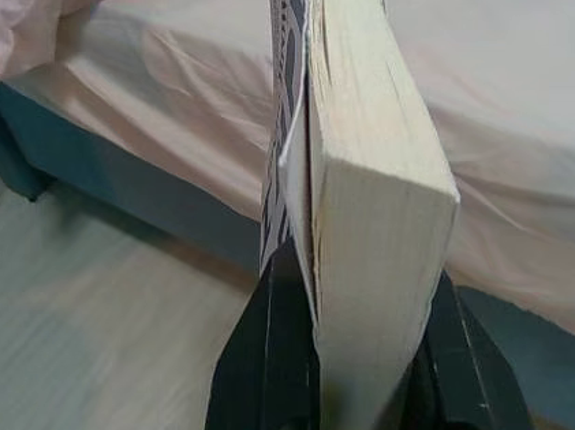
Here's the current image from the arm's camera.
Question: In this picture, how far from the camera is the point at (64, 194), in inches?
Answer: 40.3 inches

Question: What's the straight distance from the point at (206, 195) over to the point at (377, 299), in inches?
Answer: 23.7 inches

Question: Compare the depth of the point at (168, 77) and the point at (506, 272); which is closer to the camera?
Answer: the point at (506, 272)

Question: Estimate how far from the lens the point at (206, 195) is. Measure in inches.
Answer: 25.9 inches

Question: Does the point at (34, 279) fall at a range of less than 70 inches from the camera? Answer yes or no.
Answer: yes

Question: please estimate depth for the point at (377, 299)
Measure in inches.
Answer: 2.7 inches

